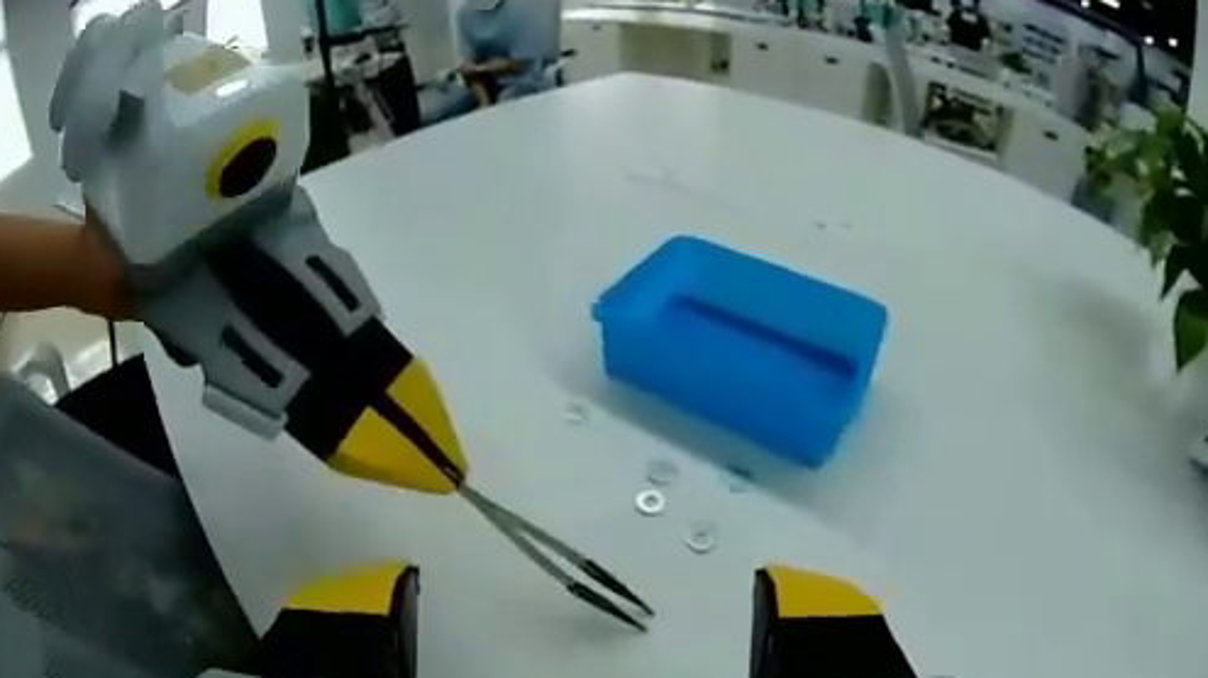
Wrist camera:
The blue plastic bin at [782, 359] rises 2 inches from the tabletop.
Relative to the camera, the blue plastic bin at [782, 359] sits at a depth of 13 inches.
